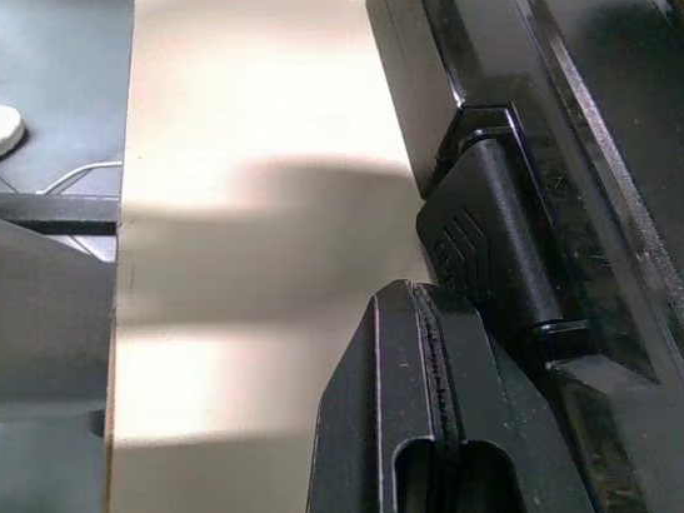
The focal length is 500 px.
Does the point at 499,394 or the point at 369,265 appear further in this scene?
the point at 369,265

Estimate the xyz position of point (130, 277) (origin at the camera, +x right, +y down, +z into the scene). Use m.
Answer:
(-0.046, 0.004, 0.106)

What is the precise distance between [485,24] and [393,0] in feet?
0.11

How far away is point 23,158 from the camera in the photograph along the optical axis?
2.630ft

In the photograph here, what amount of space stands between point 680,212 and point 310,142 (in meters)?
0.09

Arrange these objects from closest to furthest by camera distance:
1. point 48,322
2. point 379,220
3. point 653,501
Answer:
point 653,501 < point 379,220 < point 48,322

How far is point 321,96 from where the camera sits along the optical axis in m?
0.14

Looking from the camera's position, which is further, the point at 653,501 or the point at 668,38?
the point at 668,38

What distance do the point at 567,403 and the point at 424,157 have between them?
61 mm

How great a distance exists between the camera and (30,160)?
2.633 ft

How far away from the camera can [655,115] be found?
8.5cm

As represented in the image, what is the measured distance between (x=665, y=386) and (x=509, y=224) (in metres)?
0.03

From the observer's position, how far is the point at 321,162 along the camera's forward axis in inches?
5.08

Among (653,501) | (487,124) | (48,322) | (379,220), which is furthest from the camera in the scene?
(48,322)

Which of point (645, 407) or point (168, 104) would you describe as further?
point (168, 104)

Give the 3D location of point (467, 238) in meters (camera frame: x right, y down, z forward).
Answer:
(0.023, -0.003, 0.093)

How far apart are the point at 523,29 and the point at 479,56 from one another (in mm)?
11

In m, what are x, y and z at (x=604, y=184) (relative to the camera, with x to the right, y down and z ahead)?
(0.042, -0.012, 0.079)

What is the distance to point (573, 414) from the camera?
0.07 meters

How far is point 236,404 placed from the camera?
0.322ft

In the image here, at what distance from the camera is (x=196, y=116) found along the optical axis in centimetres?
13.0

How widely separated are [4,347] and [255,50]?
199 millimetres

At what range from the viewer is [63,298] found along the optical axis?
273 mm
